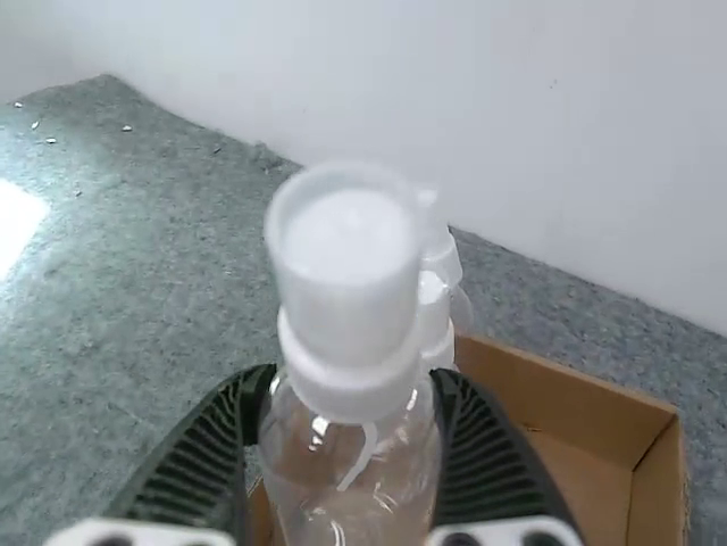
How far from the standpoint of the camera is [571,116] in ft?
1.10

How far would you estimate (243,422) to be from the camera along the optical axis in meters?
0.10

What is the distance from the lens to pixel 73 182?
44.9 cm

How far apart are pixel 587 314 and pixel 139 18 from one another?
1.633ft

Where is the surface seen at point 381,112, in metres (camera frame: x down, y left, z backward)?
(-0.131, -0.005, -0.412)

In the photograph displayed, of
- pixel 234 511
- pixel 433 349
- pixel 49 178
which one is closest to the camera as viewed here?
pixel 234 511

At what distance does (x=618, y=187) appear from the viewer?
0.34m

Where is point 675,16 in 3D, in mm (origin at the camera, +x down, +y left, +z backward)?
(-139, -162, -276)

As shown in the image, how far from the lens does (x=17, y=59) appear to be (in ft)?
2.24

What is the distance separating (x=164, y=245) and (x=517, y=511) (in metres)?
0.37

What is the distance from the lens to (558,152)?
0.35 metres

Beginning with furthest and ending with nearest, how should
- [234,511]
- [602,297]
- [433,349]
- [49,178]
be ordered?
[49,178] → [602,297] → [433,349] → [234,511]

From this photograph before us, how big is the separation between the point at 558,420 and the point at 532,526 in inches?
8.58

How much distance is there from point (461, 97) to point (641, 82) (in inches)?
4.56

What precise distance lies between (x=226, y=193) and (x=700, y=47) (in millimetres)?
355

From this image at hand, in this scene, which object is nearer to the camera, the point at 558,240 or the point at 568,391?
the point at 568,391

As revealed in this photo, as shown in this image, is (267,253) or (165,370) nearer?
(165,370)

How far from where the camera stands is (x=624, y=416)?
25.4 centimetres

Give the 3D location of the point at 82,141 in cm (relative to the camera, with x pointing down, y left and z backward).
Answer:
(-12.9, 28.3, -49.8)

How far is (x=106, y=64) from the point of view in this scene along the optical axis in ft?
1.90

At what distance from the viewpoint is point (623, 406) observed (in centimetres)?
25.1

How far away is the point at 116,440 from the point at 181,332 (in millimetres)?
77

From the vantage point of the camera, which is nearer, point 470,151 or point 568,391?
point 568,391
